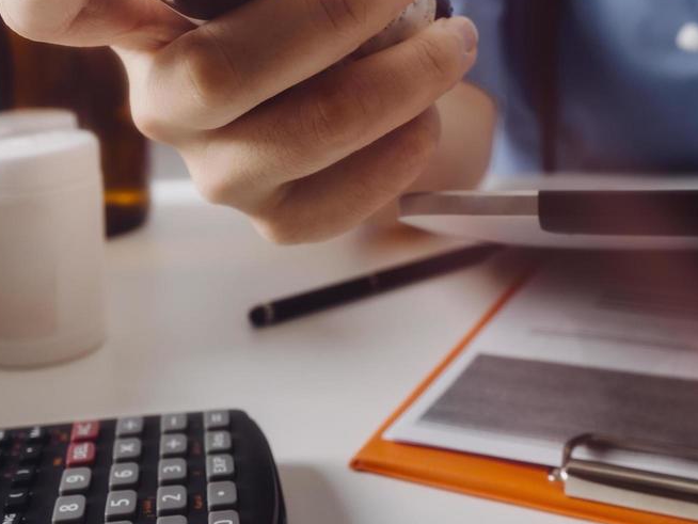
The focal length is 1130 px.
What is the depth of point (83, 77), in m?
0.469
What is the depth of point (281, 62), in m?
0.250
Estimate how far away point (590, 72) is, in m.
0.615
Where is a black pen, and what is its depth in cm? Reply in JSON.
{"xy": [367, 284], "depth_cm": 39.4}
